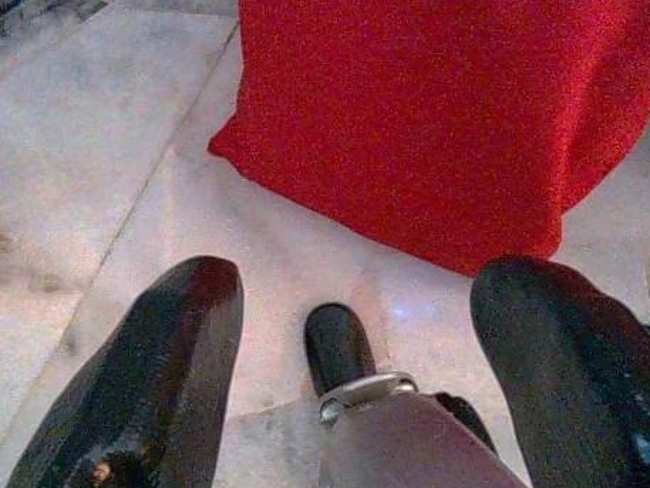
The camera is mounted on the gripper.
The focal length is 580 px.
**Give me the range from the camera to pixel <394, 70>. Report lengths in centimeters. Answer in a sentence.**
Seen from the camera, pixel <394, 70> lies at a depth of 41.3 centimeters.

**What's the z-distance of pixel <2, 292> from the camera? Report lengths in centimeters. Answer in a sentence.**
The camera sees pixel <2, 292> at a depth of 66.2 centimeters.

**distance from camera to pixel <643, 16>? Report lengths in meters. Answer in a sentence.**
Pixel <643, 16> is at a depth of 0.334 meters.

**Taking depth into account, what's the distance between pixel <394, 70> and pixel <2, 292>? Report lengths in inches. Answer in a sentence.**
The distance of pixel <394, 70> from pixel <2, 292> is about 20.8 inches.

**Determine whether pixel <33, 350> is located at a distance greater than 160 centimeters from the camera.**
No.

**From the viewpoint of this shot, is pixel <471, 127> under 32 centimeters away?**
No.

